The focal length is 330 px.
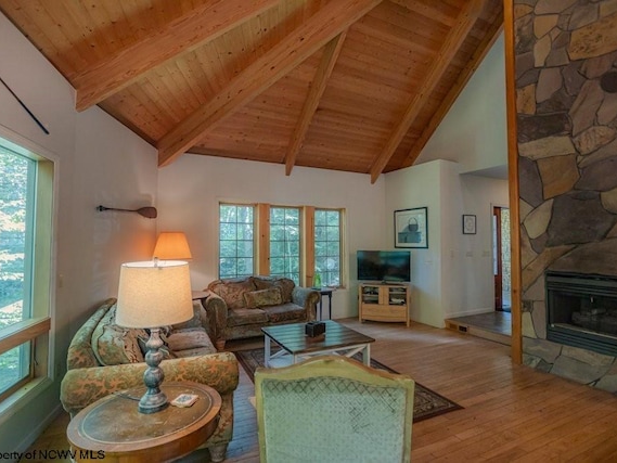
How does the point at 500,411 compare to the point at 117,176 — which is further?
the point at 117,176

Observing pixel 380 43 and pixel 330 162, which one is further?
pixel 330 162

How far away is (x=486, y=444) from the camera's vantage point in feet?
7.42

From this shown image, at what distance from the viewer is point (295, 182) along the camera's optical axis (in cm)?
595

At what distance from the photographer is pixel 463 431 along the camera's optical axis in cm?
242

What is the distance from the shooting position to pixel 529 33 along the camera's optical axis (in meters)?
3.74

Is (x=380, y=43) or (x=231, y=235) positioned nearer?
(x=380, y=43)

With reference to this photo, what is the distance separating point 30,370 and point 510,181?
5.04 metres

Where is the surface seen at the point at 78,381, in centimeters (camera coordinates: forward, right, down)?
(186, -130, 85)

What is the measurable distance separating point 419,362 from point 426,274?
2.10 metres

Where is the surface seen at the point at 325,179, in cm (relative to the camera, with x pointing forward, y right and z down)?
(623, 33, -99)

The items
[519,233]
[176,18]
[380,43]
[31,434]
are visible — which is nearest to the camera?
[31,434]

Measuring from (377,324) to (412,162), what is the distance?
327 cm

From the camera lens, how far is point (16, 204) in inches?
94.2

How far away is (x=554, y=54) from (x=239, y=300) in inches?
193

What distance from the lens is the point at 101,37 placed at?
2585 mm

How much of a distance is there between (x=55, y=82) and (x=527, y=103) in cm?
467

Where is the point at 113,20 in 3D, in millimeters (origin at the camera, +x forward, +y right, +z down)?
(2507, -1491, -1616)

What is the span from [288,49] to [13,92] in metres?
2.58

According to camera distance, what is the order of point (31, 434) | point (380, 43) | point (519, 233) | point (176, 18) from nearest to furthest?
point (31, 434) → point (176, 18) → point (519, 233) → point (380, 43)

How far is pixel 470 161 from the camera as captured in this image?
5469 mm

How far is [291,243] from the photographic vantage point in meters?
5.98

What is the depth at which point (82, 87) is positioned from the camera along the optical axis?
2.87 m
